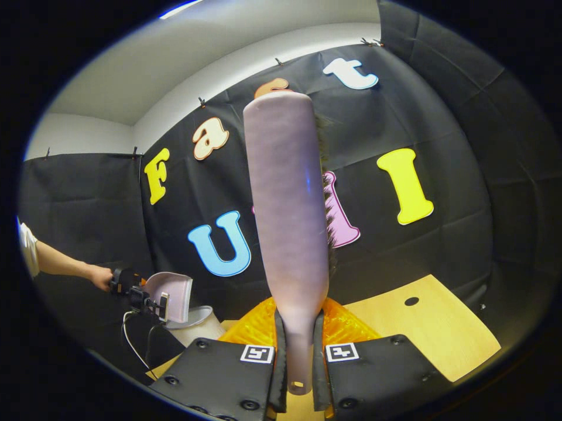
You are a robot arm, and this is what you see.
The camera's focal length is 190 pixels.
Is the surface at [301, 194] in excess of 0.2 metres from the lens? Answer yes or no. No
Give the depth of the small broom located at [288, 198] relative to the camera. 0.076 metres
From the camera, how far is the surface at [397, 216]? 0.620 metres
Estimate depth: the surface at [154, 200]. 1.141 metres
distance from camera to the surface at [364, 168]? 0.654 metres
Is the surface at [345, 326] nearer to the point the photo was taken from than the surface at [208, 172]? Answer yes or no. Yes
Need depth of the surface at [405, 115] from the camera. 0.563 metres
What is the true 3D distance from the small broom located at [288, 198] to the surface at [397, 216]? 0.702 metres
